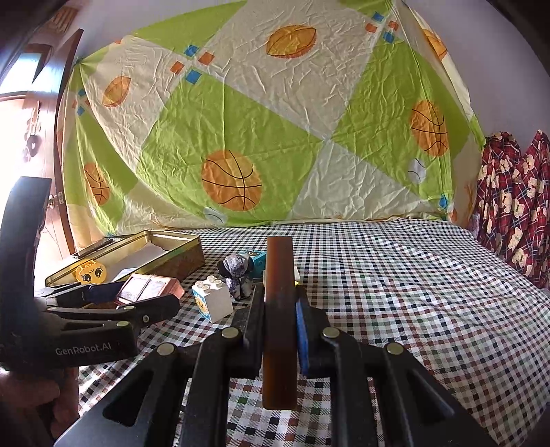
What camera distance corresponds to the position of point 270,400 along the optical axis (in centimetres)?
7.3

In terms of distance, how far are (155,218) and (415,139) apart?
0.774 meters

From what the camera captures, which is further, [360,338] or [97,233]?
[97,233]

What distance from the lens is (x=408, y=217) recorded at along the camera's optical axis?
0.489 m

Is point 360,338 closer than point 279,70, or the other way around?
point 360,338

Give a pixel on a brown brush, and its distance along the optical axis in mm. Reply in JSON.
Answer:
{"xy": [279, 309], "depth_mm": 99}

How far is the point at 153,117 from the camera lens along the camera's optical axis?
0.446 metres

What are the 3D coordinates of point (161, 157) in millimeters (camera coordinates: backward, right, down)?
(-486, -318, -216)

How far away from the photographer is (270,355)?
0.085m

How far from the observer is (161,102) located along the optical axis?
1.416ft

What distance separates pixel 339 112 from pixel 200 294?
479mm

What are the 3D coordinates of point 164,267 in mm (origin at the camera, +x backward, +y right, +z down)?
(-277, -166, 45)

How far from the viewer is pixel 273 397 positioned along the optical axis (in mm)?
74

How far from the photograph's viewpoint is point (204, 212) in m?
0.551

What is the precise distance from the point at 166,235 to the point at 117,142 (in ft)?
1.306

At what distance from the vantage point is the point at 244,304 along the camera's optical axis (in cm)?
24.8

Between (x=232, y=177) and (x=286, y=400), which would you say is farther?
(x=232, y=177)

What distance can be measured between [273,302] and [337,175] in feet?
1.451
